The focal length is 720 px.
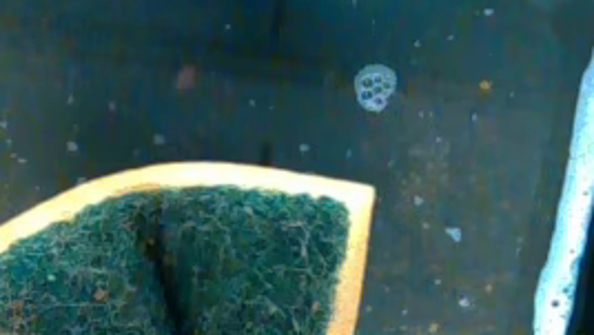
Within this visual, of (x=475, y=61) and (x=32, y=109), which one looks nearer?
(x=32, y=109)

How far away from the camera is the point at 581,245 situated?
20.2 centimetres

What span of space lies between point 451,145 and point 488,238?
26mm

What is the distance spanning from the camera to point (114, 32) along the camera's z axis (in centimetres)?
18.2

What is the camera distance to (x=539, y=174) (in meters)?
0.204

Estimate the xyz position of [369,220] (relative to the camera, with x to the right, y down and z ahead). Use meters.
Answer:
(0.018, 0.014, 0.191)

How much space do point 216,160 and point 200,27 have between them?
35 mm

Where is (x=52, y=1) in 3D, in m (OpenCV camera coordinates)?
(-0.063, -0.043, 0.179)

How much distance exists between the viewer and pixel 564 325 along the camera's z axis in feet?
0.652

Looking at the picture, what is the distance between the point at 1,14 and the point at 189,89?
5.1 cm

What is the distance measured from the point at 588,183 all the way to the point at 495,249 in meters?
0.031

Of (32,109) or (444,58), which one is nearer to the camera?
(32,109)

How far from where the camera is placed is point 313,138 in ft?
0.625

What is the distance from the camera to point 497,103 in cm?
20.3

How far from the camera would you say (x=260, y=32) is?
0.626 feet

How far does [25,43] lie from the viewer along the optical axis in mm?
176

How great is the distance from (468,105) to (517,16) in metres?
0.028

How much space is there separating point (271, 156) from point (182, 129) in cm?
2.4

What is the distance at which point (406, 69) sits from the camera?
19.9cm

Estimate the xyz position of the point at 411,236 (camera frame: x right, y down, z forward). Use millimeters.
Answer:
(29, 18, 193)
